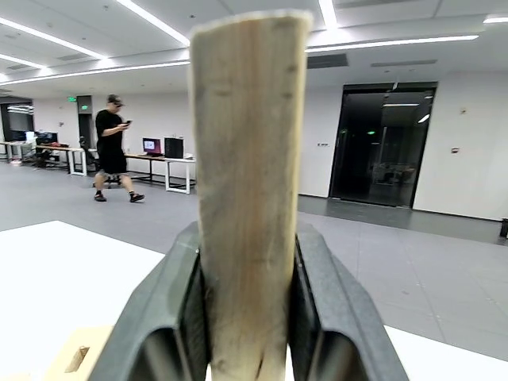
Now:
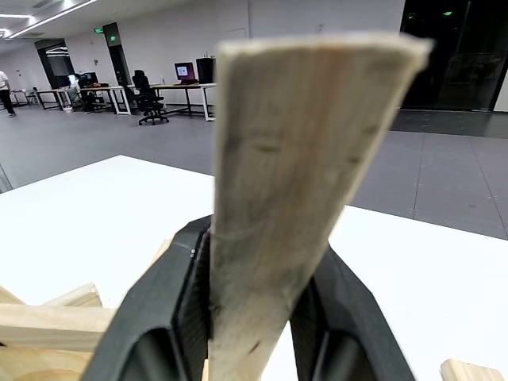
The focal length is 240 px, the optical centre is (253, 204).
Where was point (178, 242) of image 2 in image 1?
on the gripper
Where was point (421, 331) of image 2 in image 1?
out of view
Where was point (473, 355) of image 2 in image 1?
out of view
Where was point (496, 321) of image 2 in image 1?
out of view
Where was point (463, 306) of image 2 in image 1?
out of view
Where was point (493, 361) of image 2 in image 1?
out of view
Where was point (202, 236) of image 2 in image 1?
on the gripper
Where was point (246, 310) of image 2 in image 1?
moved
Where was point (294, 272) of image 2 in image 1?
on the gripper
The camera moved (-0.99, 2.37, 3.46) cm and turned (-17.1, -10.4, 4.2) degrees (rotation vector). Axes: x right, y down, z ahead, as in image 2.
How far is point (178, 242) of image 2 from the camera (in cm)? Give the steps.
Same point in image 1: it moves with the camera, so can't triangulate
Depth ≈ 6.9 cm
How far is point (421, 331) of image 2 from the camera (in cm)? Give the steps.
Same point in image 1: out of view, so can't triangulate
Depth ≈ 19.5 cm
